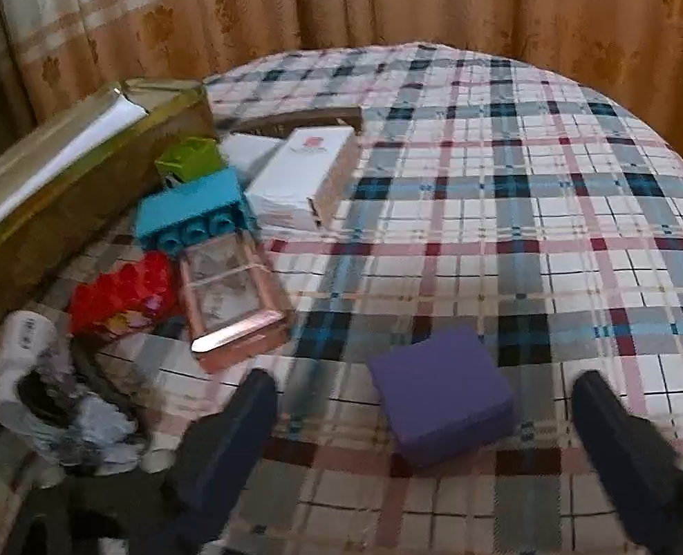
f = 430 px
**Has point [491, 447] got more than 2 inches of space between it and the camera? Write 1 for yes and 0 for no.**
1

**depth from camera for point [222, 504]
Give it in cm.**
7.5 centimetres

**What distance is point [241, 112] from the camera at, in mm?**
385 millimetres

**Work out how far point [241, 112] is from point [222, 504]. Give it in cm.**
37.8 centimetres

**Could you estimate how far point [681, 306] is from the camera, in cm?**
13.6 centimetres

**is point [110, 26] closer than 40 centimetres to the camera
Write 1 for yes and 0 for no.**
0

